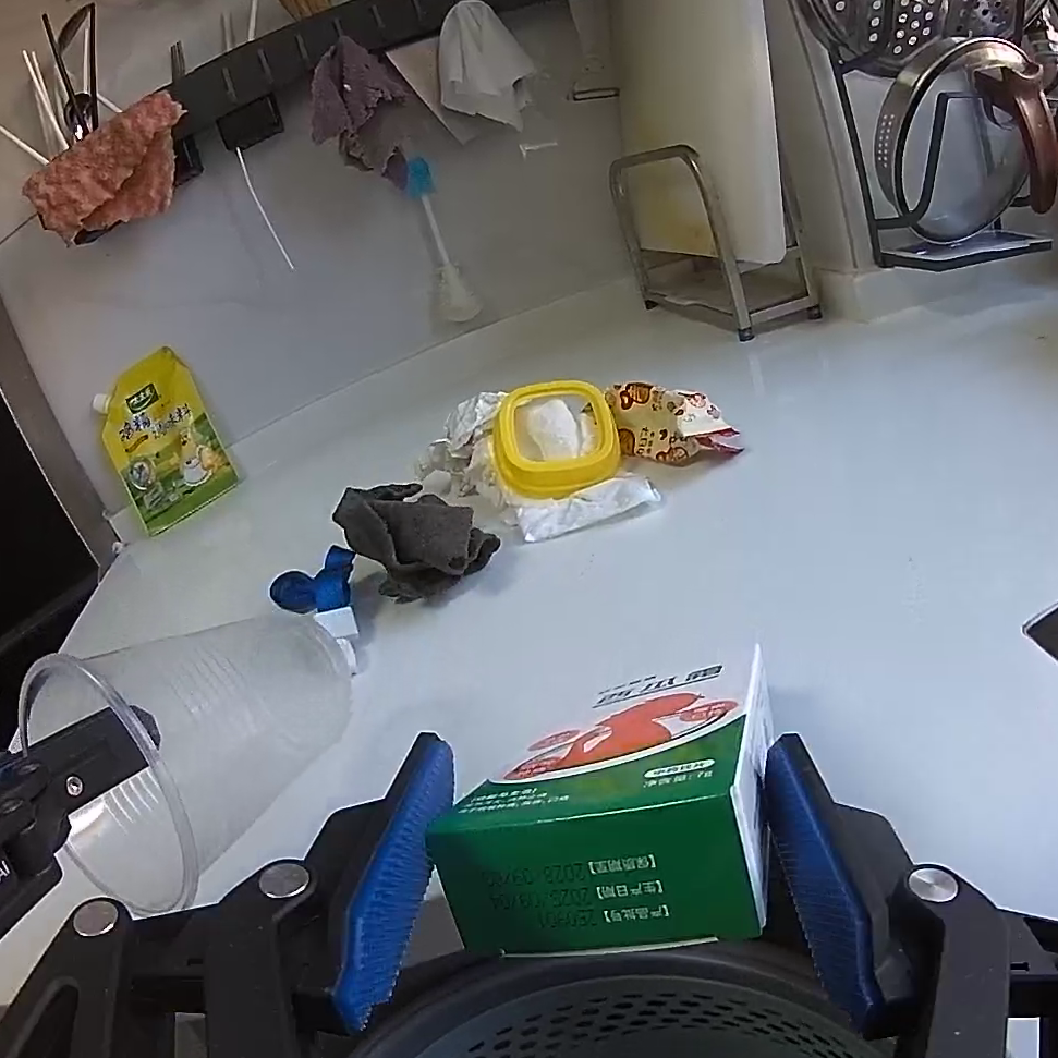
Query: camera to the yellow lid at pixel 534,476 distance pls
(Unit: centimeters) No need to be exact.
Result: Roughly 36 centimeters.
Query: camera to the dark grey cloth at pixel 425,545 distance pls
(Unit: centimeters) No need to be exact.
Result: Roughly 31 centimeters.
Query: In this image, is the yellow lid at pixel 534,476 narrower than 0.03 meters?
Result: No
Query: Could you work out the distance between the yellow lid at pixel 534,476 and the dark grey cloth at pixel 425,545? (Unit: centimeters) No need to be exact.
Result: Approximately 8 centimeters.
